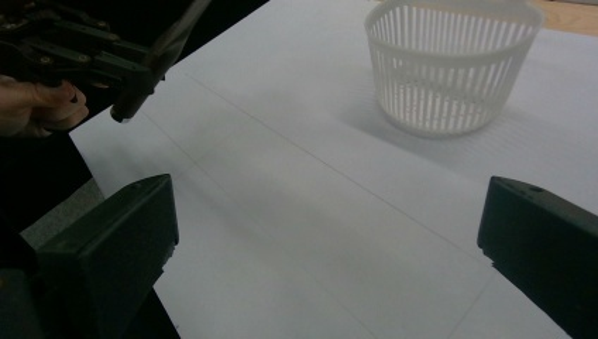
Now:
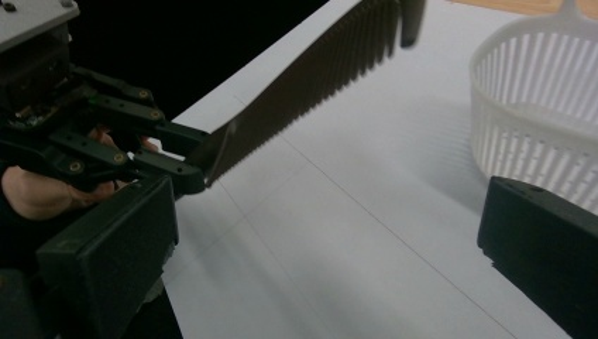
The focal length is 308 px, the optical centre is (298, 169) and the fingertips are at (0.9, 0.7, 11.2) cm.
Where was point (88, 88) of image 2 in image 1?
[53, 13]
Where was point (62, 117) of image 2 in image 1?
[31, 31]
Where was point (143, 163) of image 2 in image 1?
[103, 62]
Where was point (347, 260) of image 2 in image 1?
[284, 183]
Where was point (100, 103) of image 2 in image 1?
[64, 26]
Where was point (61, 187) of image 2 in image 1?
[25, 91]
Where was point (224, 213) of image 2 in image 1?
[177, 162]
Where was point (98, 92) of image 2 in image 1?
[61, 18]
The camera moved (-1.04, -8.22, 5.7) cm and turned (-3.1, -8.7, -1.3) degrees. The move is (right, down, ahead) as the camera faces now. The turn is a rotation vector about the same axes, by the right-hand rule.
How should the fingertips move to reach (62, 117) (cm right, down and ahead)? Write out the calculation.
Match in image 1: (31, 31)
Lens distortion: small
With the camera's turn undone = (31, 31) rotated by (3.1, 8.7, 1.3) degrees = (102, 22)
Disparity in y = 22 − 117 = -95 px
Pixels from centre = 22 − 169 = -147 px
Depth = (focal length × move down − pixels from centre × move ahead) ÷ disparity = (308 × (-8.22) − (-147) × 5.7) ÷ (-95) = (-2531.76 − (-837.9)) ÷ (-95) = -1693.86 ÷ (-95) = 17.8 cm
Right of the camera ≈ -13.8 cm
Down from the camera ≈ -3.0 cm
From the fingertips = (right, down, depth) − fingertips = (-13.8, -3.0, 17.8) − (0.9, 0.7, 11.2) = (-14.7, -3.7, 6.6) cm
Would the fingertips close on that exact spot? no
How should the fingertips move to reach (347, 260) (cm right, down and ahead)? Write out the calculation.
Match in image 1: (284, 183)
Lens distortion: small
With the camera's turn undone = (284, 183) rotated by (3.1, 8.7, 1.3) degrees = (331, 167)
Disparity in y = 167 − 260 = -93 px
Pixels from centre = 167 − 169 = -2 px
Depth = (focal length × move down − pixels from centre × move ahead) ÷ disparity = (308 × (-8.22) − (-2) × 5.7) ÷ (-93) = (-2531.76 − (-11.4)) ÷ (-93) = -2520.36 ÷ (-93) = 27.1 cm
Right of the camera = (x − centre x) × depth ÷ focal length = (347 − 298) × 27.1 ÷ 308 = 4.3 cm
Down from the camera = (y − centre y) × depth ÷ focal length = (260 − 169) × 27.1 ÷ 308 = 8.0 cm
From the fingertips = (right, down, depth) − fingertips = (4.3, 8.0, 27.1) − (0.9, 0.7, 11.2) = (3.4, 7.3, 15.9) cm
Would the fingertips close on that exact spot? no
